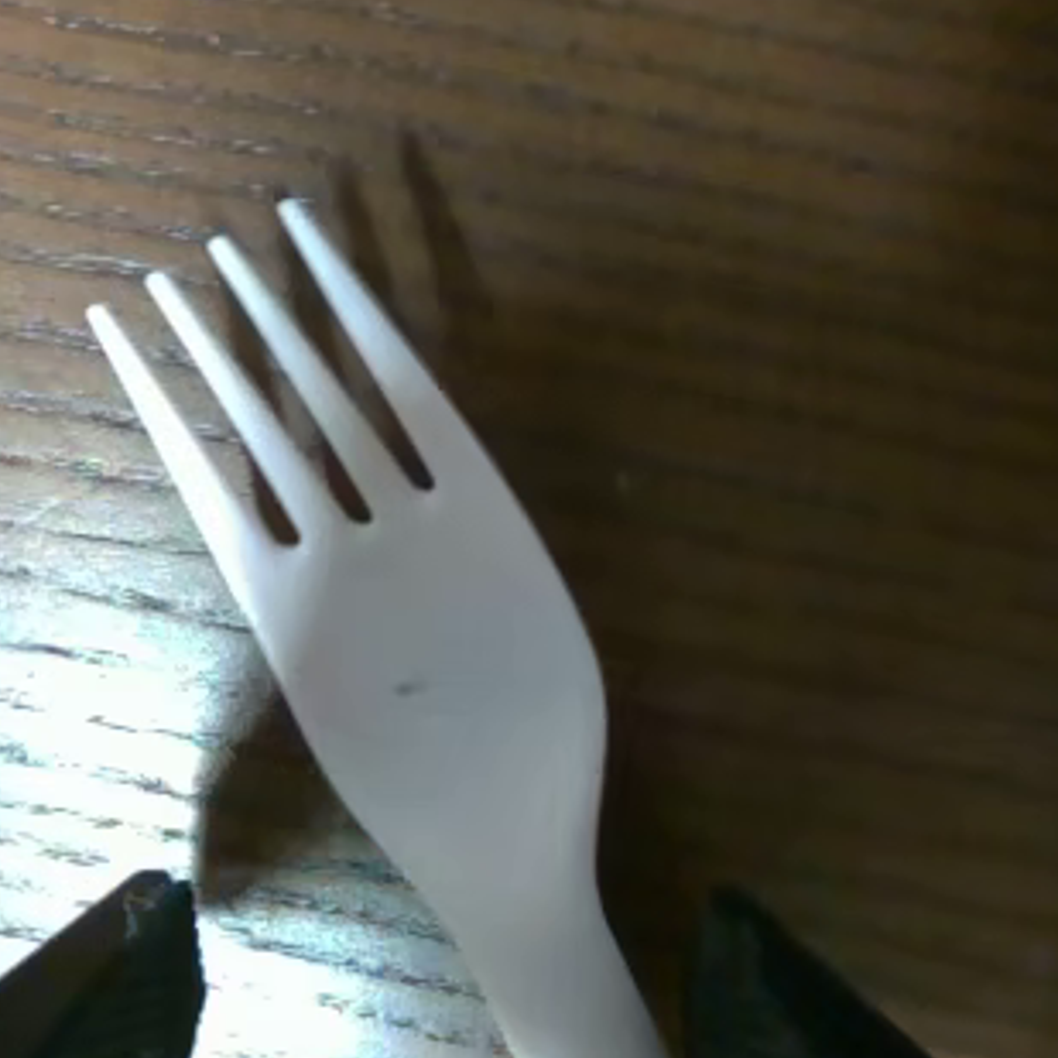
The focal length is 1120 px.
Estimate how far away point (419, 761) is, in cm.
9.9
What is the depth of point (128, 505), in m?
0.10
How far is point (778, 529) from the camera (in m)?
0.09
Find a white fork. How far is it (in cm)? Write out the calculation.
Pixel: (412, 607)
Endpoints: (329, 774), (587, 639)
Apparent span = sqrt((587 - 329)^2 + (774 - 639)^2) = 291 px
True span ≈ 2.6 cm
Distance = focal length * true span / apparent span = 1120 * 2.6 / 291 = 10.0 cm
